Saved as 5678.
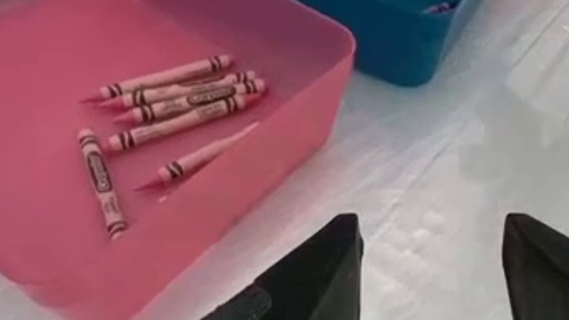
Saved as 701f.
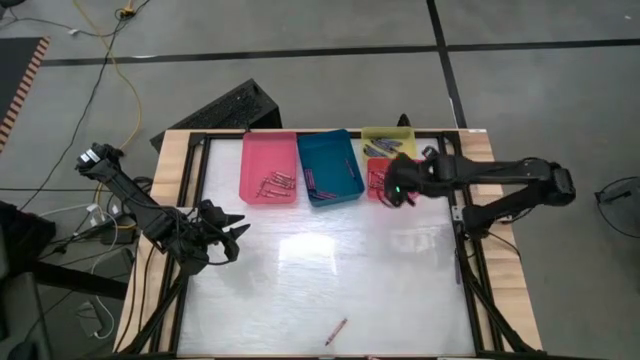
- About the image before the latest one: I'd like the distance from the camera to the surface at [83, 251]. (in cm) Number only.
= 27.9
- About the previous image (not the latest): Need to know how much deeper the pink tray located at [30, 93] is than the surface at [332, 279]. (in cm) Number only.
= 26.8
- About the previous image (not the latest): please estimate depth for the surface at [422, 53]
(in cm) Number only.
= 32.9
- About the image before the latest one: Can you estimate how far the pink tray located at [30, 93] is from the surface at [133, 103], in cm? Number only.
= 6.3
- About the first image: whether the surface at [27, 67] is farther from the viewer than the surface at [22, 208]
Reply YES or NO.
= YES
